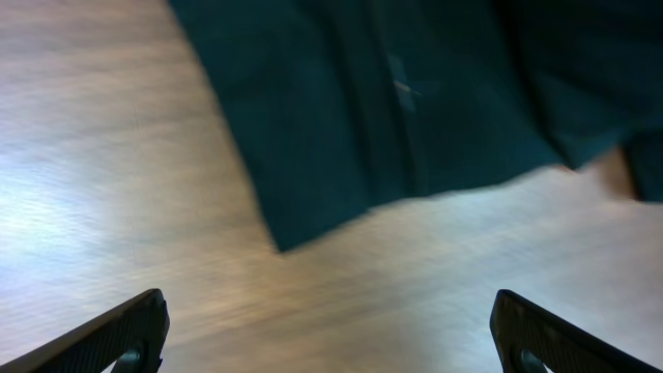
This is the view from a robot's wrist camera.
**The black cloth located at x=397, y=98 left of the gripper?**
No

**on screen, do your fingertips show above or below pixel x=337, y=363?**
Above

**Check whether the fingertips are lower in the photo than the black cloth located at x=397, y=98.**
Yes

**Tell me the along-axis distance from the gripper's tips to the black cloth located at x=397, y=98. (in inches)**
4.0 inches

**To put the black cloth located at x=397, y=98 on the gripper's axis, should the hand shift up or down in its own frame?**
Up

